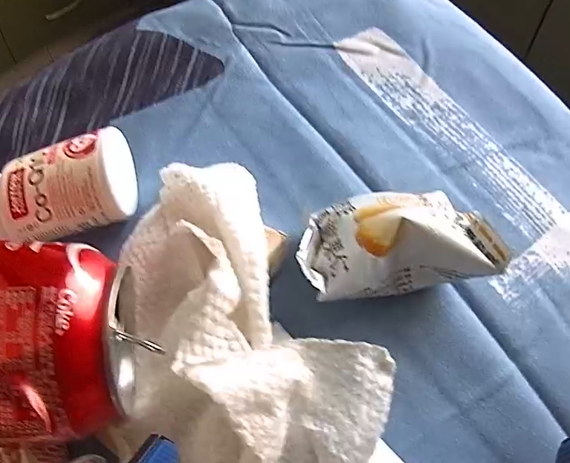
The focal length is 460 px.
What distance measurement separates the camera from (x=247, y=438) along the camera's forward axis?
13.7 cm

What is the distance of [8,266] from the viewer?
0.13m

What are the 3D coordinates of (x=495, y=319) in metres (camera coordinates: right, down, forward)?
(0.098, 0.039, 0.194)

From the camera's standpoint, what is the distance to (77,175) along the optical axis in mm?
195

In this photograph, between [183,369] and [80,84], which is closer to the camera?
[183,369]

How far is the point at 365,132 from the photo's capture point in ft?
0.83

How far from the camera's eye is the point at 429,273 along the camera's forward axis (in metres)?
0.19

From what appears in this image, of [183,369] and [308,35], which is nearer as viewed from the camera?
[183,369]

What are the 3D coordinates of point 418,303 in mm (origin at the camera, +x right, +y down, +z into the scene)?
(61, 32, 201)

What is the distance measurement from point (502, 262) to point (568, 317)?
58 mm

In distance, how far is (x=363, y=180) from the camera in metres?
0.24

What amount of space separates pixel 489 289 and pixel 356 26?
0.661 feet

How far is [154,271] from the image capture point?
0.637ft

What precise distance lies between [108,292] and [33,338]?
28 millimetres

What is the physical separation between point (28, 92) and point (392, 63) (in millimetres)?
240

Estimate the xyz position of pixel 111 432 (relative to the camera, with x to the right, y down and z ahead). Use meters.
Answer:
(-0.072, 0.075, 0.159)

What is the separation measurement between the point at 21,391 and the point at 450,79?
0.28 meters

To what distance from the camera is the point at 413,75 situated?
27.6 cm

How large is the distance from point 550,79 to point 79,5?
152.3 centimetres

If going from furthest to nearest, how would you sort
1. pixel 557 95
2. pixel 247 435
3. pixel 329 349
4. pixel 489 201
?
pixel 557 95 → pixel 489 201 → pixel 329 349 → pixel 247 435

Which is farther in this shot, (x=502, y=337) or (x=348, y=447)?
(x=502, y=337)

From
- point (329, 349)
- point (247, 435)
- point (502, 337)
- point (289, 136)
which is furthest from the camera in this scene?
point (289, 136)

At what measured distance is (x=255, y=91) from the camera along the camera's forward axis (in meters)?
0.27
